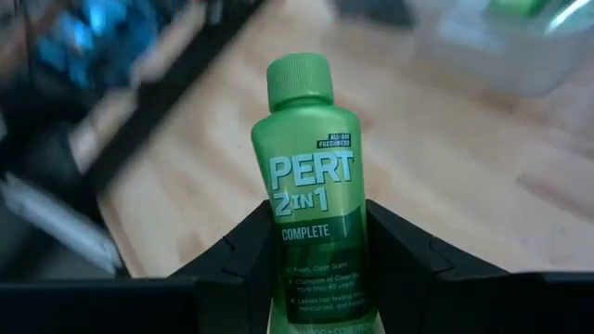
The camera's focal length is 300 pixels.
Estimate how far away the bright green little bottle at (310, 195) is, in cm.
9.2
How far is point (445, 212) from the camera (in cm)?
24.3
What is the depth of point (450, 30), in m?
0.303
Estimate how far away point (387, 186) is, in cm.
27.1
